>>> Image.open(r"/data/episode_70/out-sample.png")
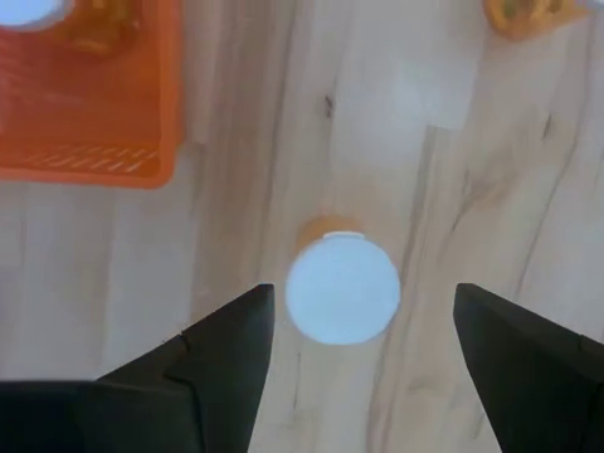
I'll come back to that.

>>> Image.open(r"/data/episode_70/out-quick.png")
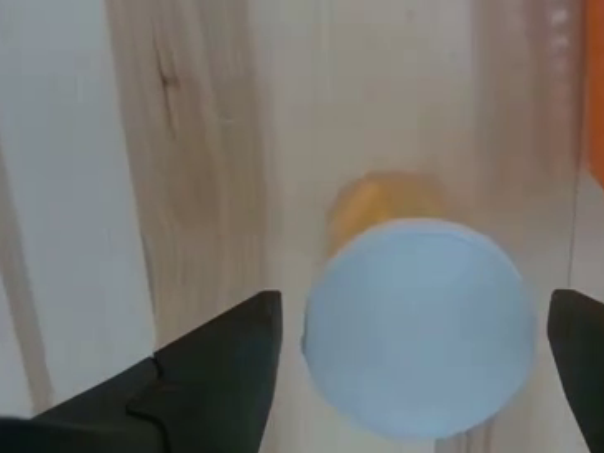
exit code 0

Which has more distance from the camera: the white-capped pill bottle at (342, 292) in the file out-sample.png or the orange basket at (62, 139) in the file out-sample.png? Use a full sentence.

Between the white-capped pill bottle at (342, 292) in the file out-sample.png and the orange basket at (62, 139) in the file out-sample.png, the one that lies farther from the camera is the orange basket.

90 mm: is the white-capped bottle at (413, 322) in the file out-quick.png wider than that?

No

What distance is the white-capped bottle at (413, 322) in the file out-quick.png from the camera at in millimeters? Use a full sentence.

The depth of the white-capped bottle at (413, 322) in the file out-quick.png is 99 mm.

